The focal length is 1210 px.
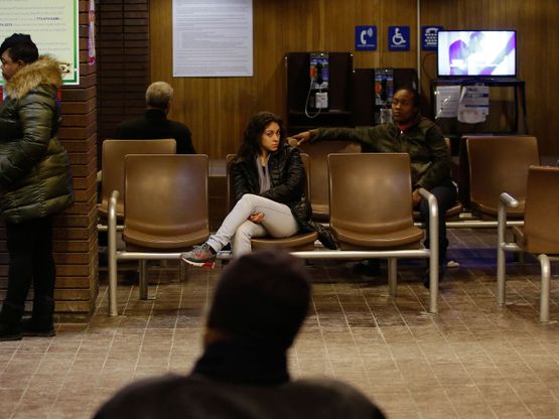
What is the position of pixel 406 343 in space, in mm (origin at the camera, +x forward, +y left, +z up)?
(6171, -645, -683)

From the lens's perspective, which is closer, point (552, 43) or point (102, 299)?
point (102, 299)

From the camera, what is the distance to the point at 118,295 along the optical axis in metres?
7.32

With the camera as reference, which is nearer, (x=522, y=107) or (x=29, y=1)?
(x=29, y=1)

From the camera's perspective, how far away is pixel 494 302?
23.3ft

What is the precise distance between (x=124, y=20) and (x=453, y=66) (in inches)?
125

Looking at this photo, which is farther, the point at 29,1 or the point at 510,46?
the point at 510,46

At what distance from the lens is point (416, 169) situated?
7.87 metres

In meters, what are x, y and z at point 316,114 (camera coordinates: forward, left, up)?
(11.35, -0.35, 0.89)

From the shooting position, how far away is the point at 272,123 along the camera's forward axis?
715 centimetres

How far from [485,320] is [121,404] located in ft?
16.4

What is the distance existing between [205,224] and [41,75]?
5.40 ft

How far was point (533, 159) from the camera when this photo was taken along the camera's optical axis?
8357 mm

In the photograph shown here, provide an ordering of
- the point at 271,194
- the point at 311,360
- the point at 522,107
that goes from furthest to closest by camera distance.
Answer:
the point at 522,107 > the point at 271,194 > the point at 311,360

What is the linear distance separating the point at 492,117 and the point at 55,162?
21.5 ft

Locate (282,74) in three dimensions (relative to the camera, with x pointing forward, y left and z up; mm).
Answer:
(11846, -29, 1324)

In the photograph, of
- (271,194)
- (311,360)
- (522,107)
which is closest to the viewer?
(311,360)

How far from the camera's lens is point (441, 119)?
11.4 meters

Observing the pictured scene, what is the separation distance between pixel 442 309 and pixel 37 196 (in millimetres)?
2426

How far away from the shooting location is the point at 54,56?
6.42 metres

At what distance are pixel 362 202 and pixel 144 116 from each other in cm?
196

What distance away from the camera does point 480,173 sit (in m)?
8.28

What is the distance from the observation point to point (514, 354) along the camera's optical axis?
596cm
